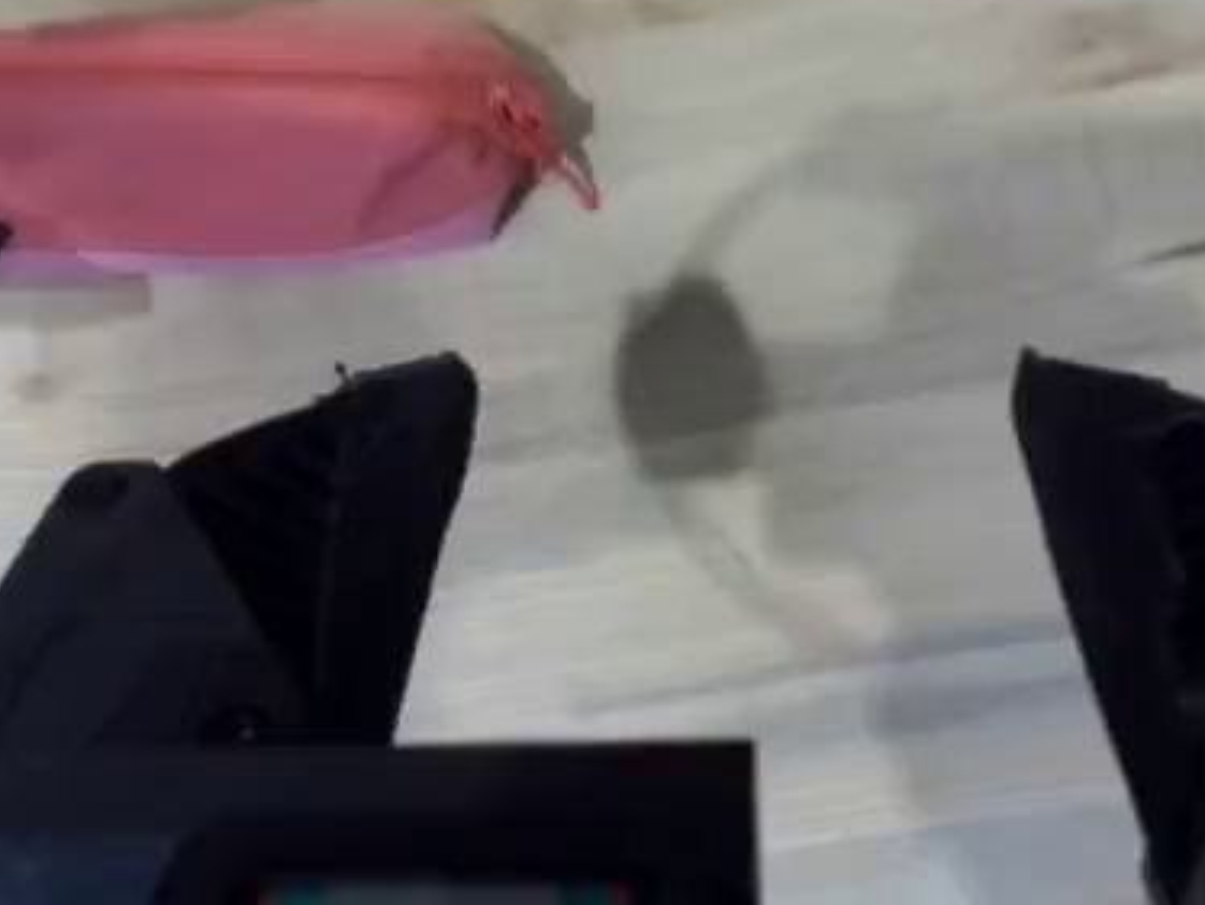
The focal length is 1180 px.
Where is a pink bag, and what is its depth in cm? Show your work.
Location: (281, 133)
Endpoints: (139, 21), (158, 268)
Apparent span = √((158 − 139)² + (268 − 21)²) = 248 px
Real span ≈ 7.5 cm
Distance = focal length × real span ÷ apparent span = 1180 × 7.5 ÷ 248 = 35.7 cm
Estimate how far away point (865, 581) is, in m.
0.402
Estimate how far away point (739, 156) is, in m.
0.400
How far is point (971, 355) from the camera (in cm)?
39.9
